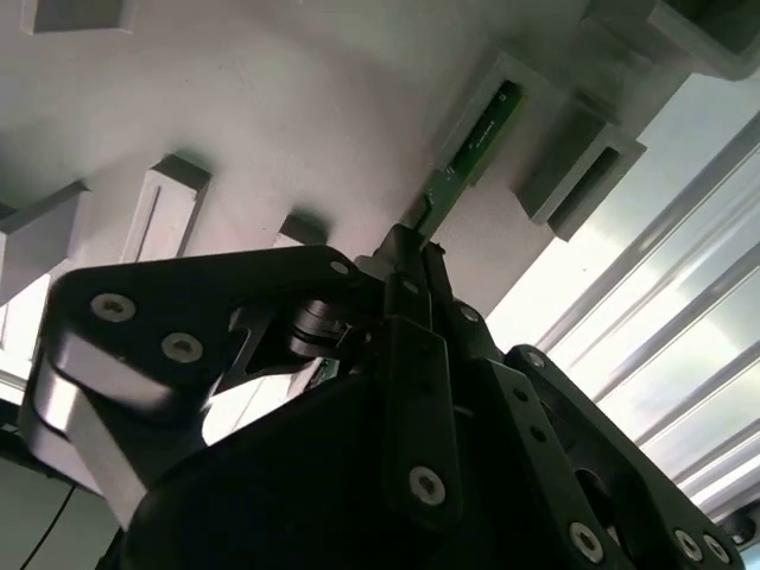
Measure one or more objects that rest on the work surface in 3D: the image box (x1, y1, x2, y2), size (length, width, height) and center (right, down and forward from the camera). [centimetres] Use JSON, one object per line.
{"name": "gray slotted block", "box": [436, 45, 566, 170], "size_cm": [3.6, 3.1, 2.6], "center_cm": [3.6, -4.9, 14.3]}
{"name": "gray slotted block", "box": [517, 102, 645, 240], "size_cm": [3.4, 1.7, 2.6], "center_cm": [6.1, -3.7, 15.1]}

